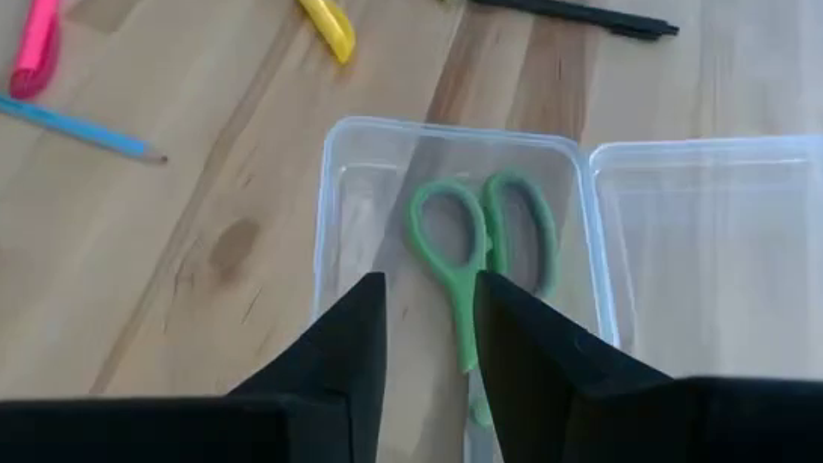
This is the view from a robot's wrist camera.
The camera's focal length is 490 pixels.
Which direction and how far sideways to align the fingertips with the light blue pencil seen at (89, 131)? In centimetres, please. left 16.0 cm
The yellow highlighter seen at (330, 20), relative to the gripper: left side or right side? left
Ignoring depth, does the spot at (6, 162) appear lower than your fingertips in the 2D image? no
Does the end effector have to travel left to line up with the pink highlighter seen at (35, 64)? yes
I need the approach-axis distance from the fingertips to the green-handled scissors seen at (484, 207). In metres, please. approx. 0.142 m
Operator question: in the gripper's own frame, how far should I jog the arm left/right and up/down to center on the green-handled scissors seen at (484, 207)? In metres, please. right 0.043 m and down 0.031 m
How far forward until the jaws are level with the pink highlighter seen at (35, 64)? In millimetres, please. approx. 167 mm
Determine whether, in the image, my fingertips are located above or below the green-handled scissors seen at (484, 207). below
